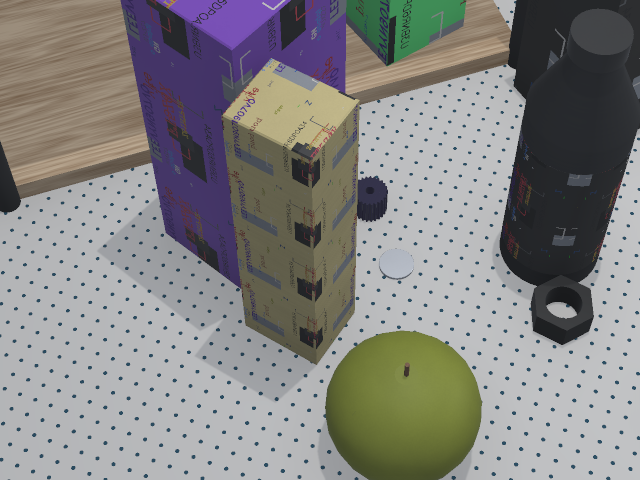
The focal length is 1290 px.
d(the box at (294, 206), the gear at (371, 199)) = 16.8 cm.
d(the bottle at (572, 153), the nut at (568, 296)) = 12.1 cm.
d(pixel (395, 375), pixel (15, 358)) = 23.0 cm.
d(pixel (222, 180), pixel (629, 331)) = 25.2 cm.
